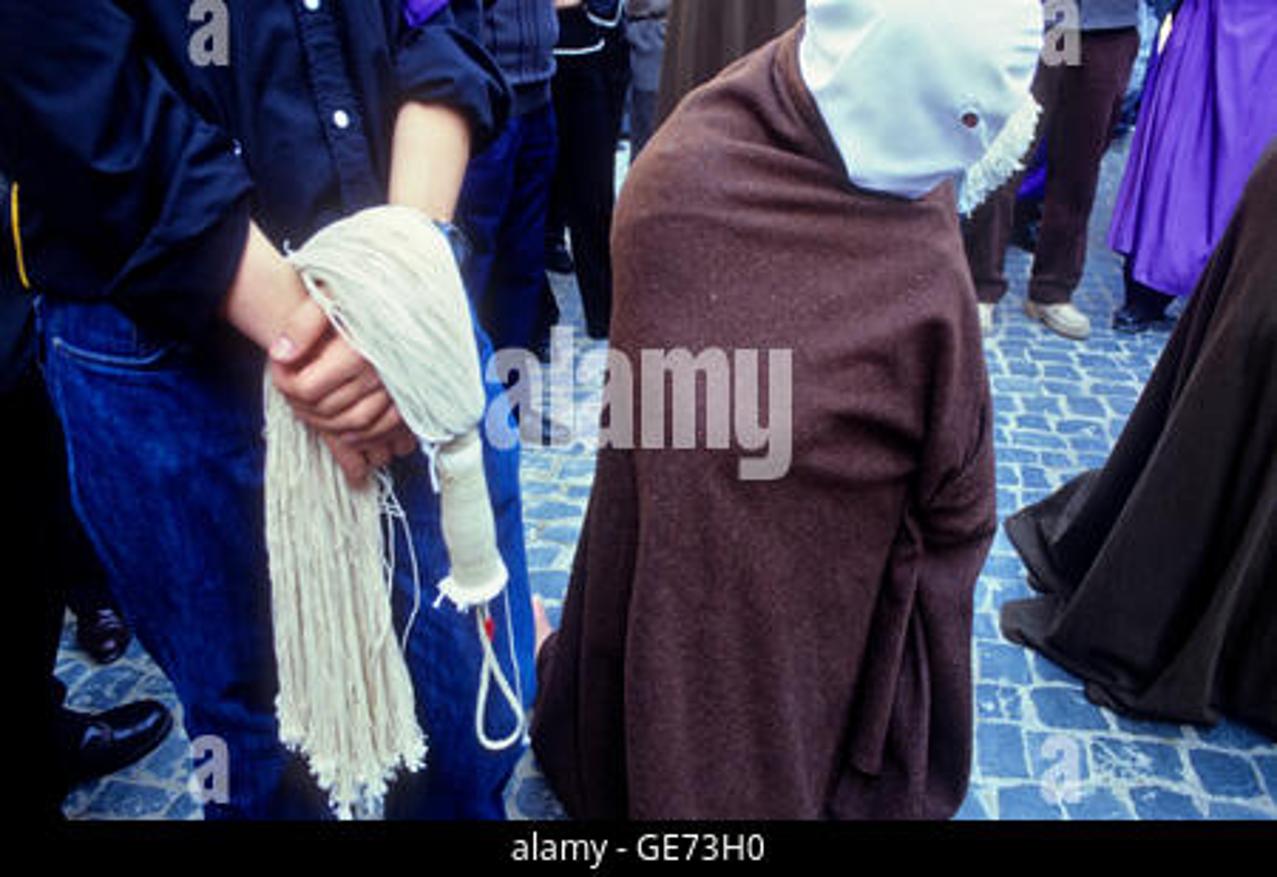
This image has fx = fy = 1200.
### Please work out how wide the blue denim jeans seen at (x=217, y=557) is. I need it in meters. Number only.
0.37

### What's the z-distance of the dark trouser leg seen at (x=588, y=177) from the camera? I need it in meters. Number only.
2.45

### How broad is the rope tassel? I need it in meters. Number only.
0.18

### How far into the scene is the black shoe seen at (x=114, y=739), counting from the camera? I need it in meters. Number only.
1.53

